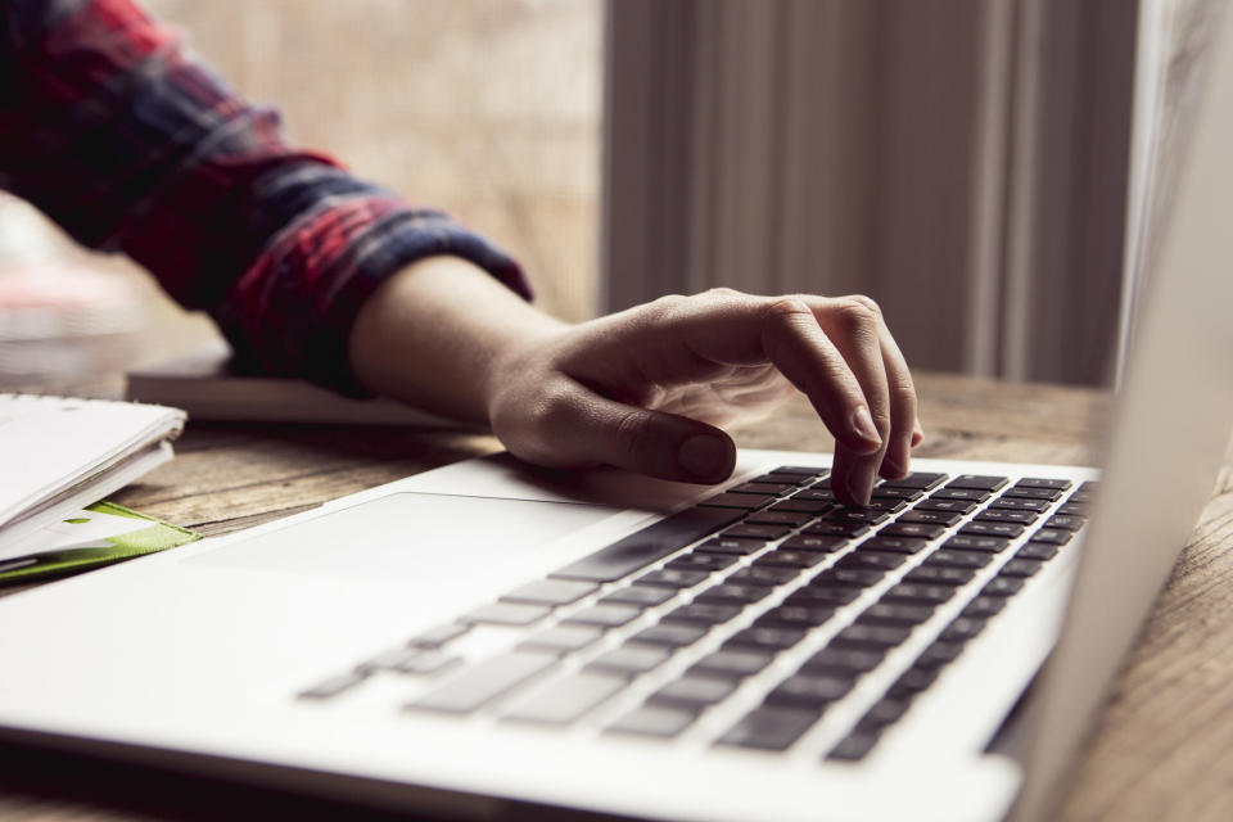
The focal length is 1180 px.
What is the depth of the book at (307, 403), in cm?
87.3
